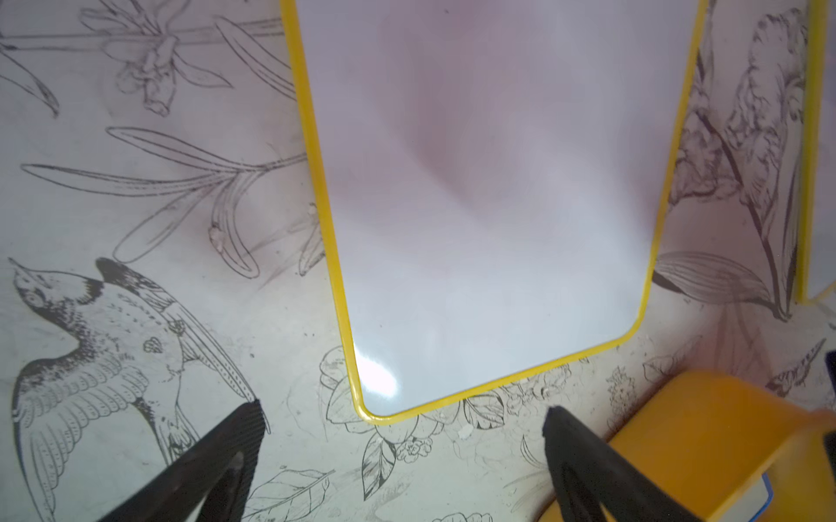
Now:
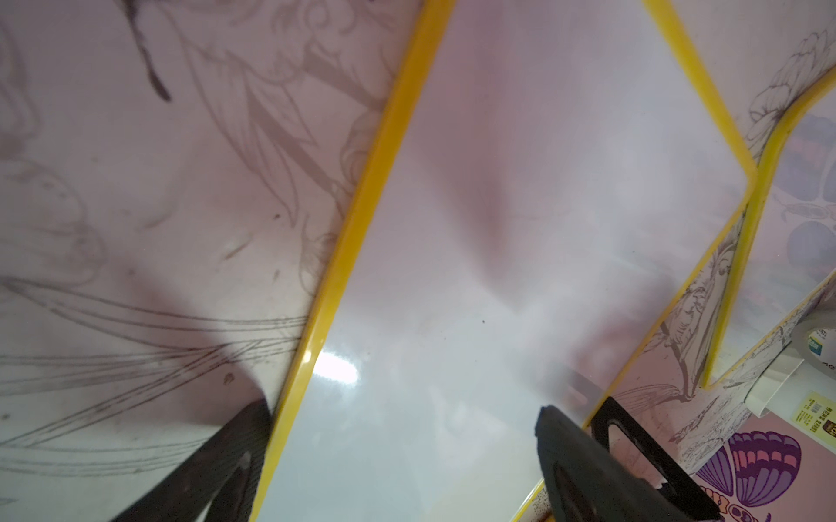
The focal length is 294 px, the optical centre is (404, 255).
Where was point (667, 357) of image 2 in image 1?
[745, 223]
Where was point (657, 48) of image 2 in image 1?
out of view
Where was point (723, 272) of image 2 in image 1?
[794, 116]
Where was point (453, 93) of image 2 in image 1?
out of view
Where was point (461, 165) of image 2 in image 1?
out of view
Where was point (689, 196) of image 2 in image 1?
out of view
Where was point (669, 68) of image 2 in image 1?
out of view
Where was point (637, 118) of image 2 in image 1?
out of view
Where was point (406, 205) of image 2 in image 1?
out of view
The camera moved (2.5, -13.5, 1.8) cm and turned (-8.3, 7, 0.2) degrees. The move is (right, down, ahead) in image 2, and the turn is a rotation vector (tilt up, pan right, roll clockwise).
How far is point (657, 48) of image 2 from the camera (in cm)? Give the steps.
Same point in image 1: out of view, so can't triangulate
Depth ~ 9.5 cm
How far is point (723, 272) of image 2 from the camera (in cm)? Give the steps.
Same point in image 1: (794, 116)
Lens distortion: small, but non-square pixels can throw off triangulation
Depth ~ 20.6 cm
